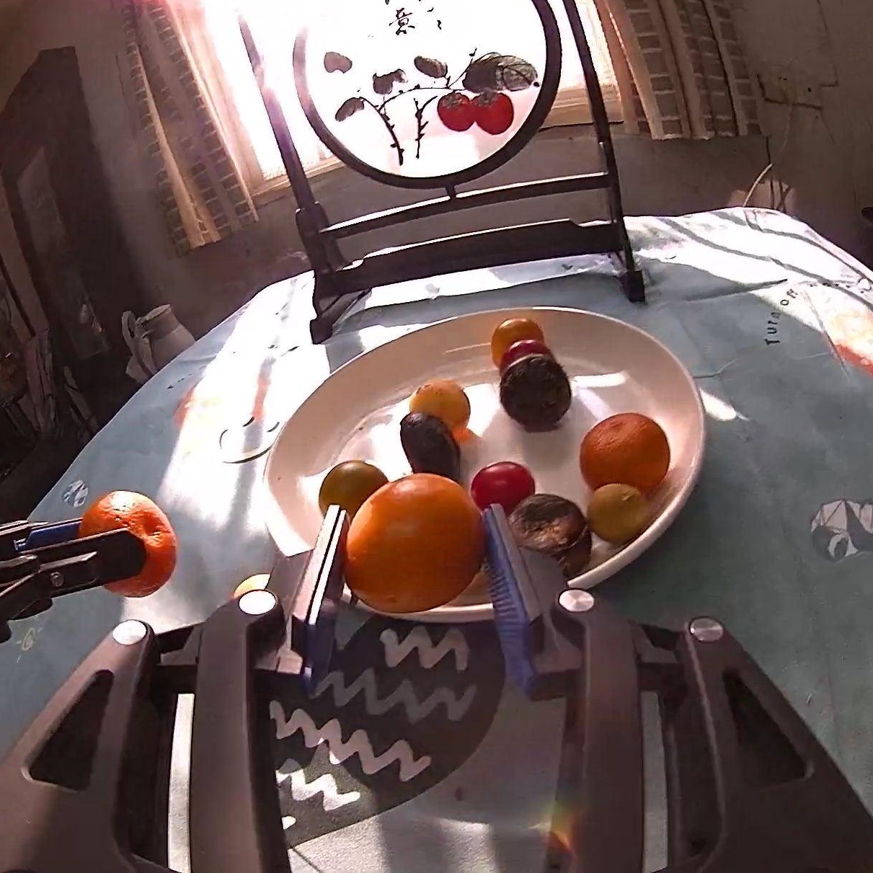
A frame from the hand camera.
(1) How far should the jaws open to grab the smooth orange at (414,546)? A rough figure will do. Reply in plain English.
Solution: The real-world width of the smooth orange at (414,546) is close to 34 millimeters.
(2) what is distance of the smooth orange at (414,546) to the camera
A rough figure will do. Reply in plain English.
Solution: From the viewpoint of this photo, the smooth orange at (414,546) is 101 millimeters away.
